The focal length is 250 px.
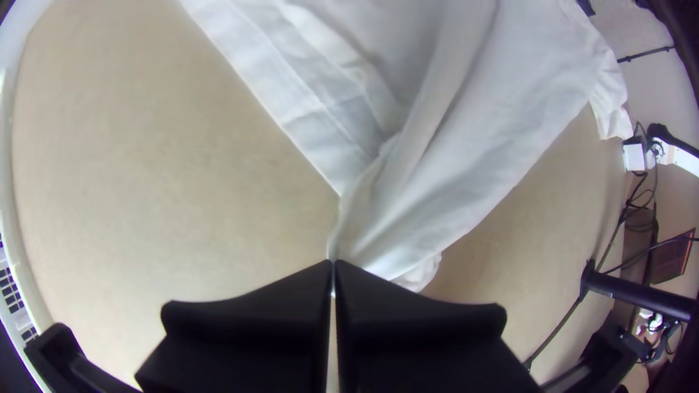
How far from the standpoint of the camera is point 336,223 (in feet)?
0.477

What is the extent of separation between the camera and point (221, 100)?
0.440ft

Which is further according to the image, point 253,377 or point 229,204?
point 229,204

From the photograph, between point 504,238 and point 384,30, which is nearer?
point 384,30

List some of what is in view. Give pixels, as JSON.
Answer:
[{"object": "cloth", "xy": [437, 146]}]

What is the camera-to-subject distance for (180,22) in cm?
12.5

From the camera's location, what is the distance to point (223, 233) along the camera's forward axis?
13.8cm

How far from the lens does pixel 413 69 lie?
0.496ft

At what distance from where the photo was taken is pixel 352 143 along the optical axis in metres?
0.146

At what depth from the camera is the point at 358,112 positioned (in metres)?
0.146

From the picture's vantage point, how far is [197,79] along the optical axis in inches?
5.14

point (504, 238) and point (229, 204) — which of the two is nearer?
point (229, 204)

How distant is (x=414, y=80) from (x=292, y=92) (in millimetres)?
83

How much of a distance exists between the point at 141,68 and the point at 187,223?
120mm

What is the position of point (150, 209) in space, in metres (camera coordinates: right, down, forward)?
(-0.116, 0.005, 0.130)

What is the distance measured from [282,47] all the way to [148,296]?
0.191m

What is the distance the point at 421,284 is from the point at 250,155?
5.45 inches

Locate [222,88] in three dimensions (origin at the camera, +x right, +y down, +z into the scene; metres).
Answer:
(-0.068, -0.070, 0.133)
